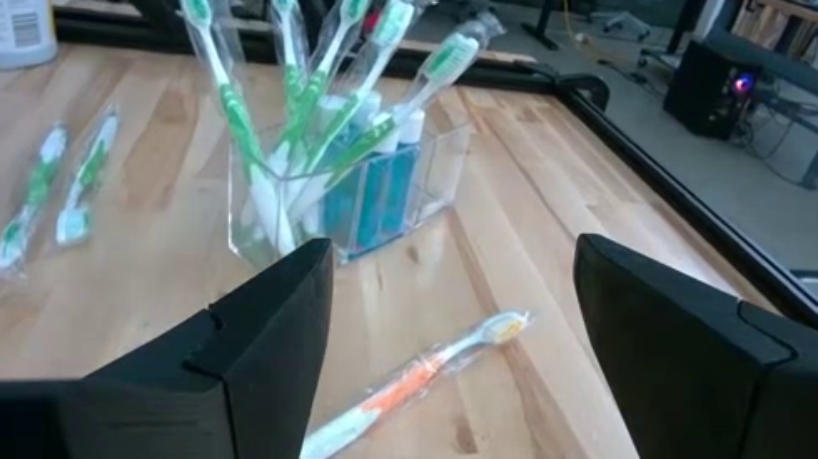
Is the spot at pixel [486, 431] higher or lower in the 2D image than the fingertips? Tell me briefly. The spot at pixel [486, 431] is lower in the 2D image.
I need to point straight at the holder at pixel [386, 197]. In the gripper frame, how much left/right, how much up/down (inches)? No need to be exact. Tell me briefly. It's 1 in to the left and 3 in down.
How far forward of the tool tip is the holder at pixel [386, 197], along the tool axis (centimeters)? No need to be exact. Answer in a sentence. The approach-axis offset between the TCP and the holder at pixel [386, 197] is 23 cm.
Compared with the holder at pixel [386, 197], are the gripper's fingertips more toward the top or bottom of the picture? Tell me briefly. The gripper's fingertips are closer to the bottom edge than the holder at pixel [386, 197].
